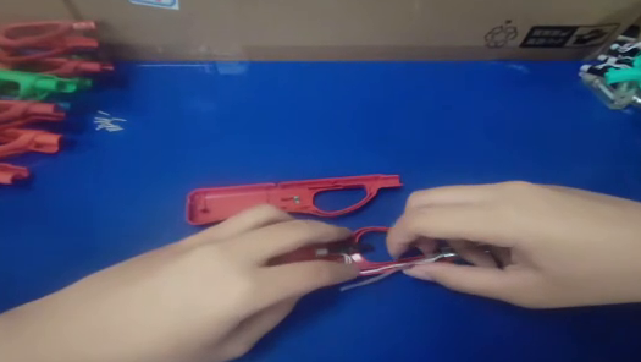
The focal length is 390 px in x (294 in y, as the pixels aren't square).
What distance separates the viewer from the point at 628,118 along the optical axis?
0.368m

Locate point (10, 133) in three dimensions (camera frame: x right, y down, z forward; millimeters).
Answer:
(-238, -48, 311)

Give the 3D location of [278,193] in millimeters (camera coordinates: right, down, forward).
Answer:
(-30, 12, 280)

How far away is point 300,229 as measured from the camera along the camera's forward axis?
0.201 meters

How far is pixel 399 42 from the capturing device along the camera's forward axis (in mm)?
387

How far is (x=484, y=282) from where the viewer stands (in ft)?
0.621

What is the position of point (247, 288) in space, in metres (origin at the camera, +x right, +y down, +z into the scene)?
(-0.031, 0.061, 0.166)

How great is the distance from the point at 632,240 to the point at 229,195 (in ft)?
0.750

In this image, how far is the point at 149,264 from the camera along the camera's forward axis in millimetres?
171

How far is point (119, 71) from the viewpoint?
0.395 m

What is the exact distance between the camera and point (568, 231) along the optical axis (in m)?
0.162

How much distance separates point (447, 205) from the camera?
0.191m

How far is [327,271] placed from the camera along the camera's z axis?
194 millimetres
